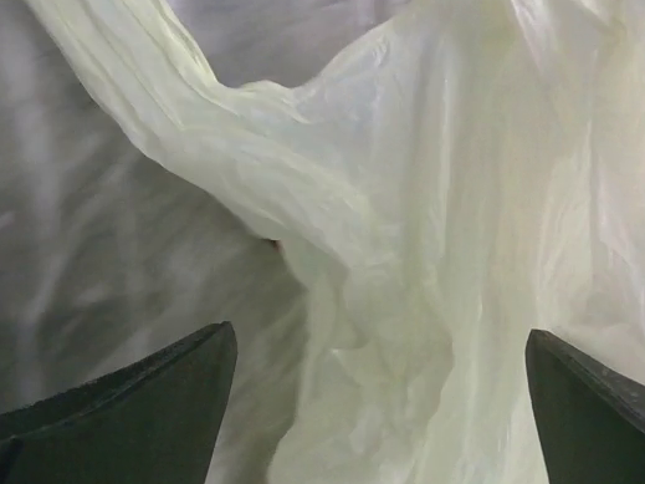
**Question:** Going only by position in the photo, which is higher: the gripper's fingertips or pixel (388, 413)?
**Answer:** the gripper's fingertips

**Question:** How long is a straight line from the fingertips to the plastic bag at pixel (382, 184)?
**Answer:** 0.077 meters

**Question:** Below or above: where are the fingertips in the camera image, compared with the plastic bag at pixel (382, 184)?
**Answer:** below

